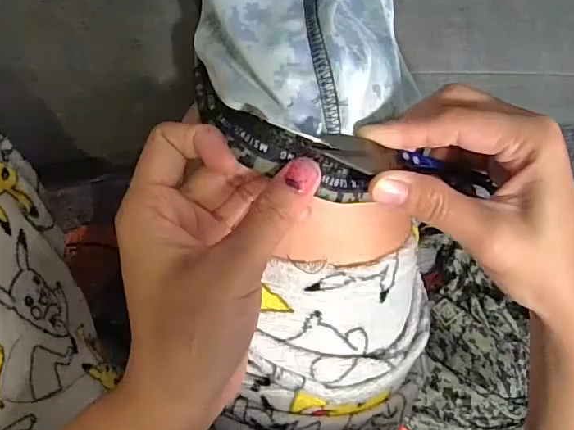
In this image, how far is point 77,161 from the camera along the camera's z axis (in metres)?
0.29

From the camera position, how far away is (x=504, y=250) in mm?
191

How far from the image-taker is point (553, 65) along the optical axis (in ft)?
1.17

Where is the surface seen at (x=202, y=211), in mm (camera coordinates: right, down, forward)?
(-35, -1, 209)

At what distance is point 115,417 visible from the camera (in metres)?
0.17

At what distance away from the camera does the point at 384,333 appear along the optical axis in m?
0.27

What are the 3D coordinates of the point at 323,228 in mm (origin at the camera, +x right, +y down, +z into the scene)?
(17, 6, 237)

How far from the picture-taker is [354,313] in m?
0.25

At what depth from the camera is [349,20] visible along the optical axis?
232 millimetres

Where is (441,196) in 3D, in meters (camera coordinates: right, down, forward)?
(0.062, -0.008, 0.194)

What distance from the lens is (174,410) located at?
17.0 cm

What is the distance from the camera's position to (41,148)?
0.899 ft
